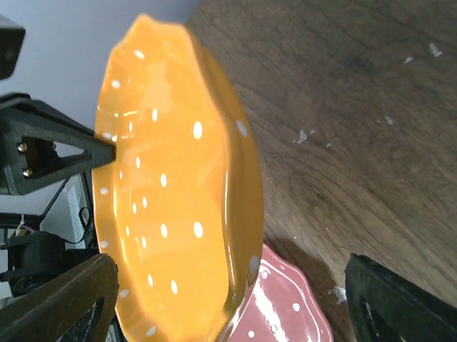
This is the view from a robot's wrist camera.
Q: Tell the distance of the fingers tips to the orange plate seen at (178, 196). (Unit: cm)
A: approx. 6.5 cm
